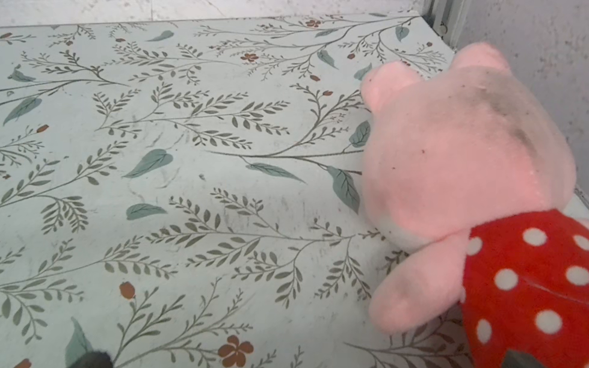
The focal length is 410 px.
the pink plush at (455, 163) distance from viewpoint = 6.8in
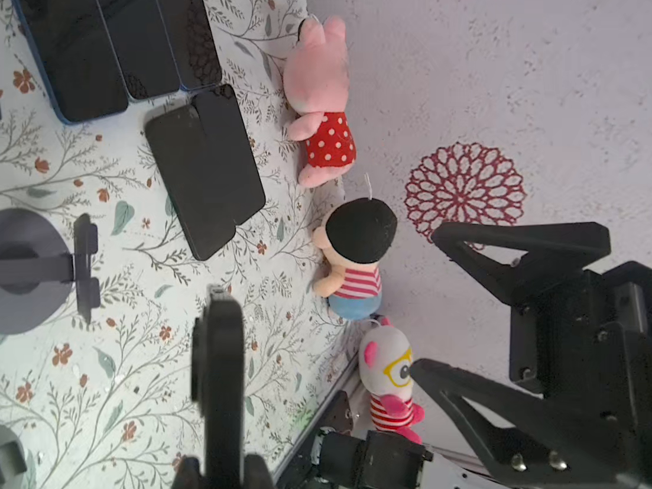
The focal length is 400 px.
the flowered bench at (122, 391) distance from viewpoint = 12.5in
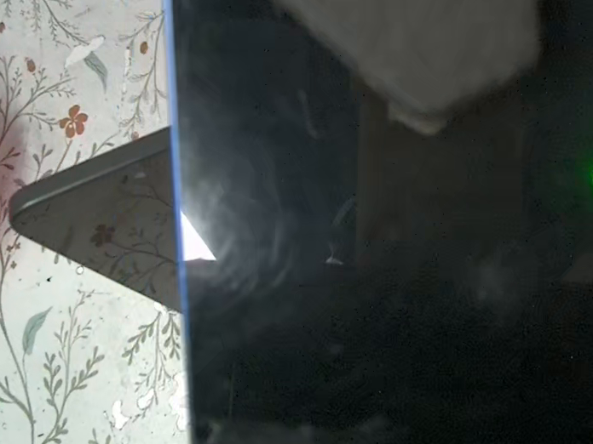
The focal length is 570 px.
the spot at (169, 420) distance from viewpoint = 14.3in
